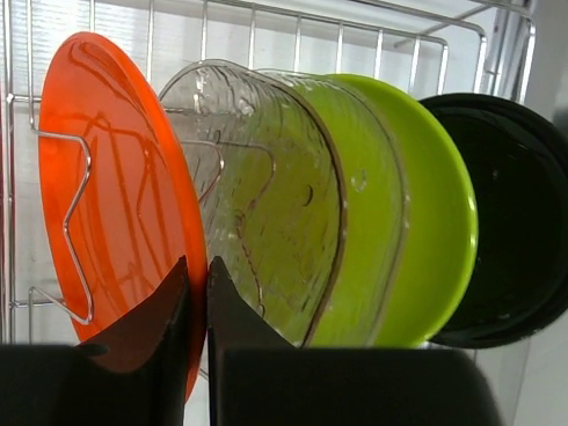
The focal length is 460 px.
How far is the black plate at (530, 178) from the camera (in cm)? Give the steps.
Actual size ≈ 12.8 cm
Opposite edges: (504, 100), (515, 340)
Size in the image = √((515 - 504)² + (340 - 100)²) = 240 px
Distance = focal length × actual size / size in the image = 460 × 12.8 / 240 = 24.5 cm
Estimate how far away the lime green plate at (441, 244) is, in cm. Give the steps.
Actual size ≈ 11.0 cm
Opposite edges: (392, 87), (436, 331)
Size in the image = √((436 - 392)² + (331 - 87)²) = 248 px
Distance = focal length × actual size / size in the image = 460 × 11.0 / 248 = 20.4 cm
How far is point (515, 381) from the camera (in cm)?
43.0
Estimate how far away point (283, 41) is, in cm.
28.8
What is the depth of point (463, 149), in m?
0.257
